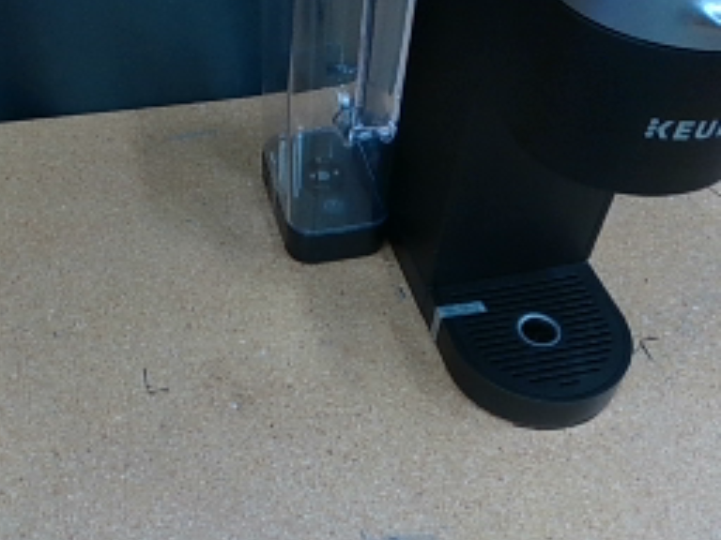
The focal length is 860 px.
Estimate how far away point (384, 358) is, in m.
0.588
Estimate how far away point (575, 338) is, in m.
0.565
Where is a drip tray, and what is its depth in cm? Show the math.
Position in the image: (533, 344)
Endpoints: (450, 366), (630, 335)
Apparent size = √((630 - 450)² + (366 - 335)²) = 183 px
Real size ≈ 12.0 cm
Distance from the camera = focal length · real size / apparent size = 860 · 12.0 / 183 = 56.4 cm
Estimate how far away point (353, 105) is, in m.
0.495
